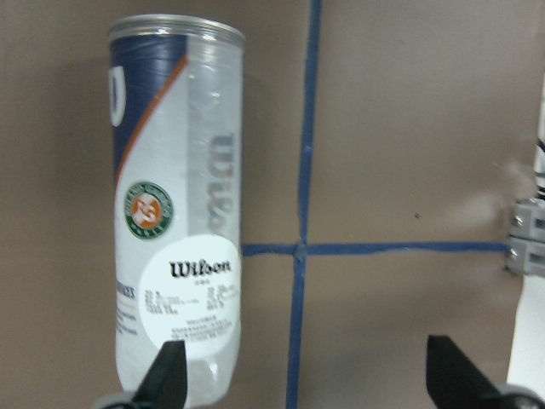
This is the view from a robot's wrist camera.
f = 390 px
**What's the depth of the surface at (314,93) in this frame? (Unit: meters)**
0.295 metres

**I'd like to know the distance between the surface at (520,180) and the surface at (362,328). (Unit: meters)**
0.206 metres

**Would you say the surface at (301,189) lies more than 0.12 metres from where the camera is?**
yes

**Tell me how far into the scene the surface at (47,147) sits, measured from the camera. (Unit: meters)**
0.243 metres

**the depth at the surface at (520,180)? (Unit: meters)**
0.370 metres

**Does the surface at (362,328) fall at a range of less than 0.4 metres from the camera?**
yes

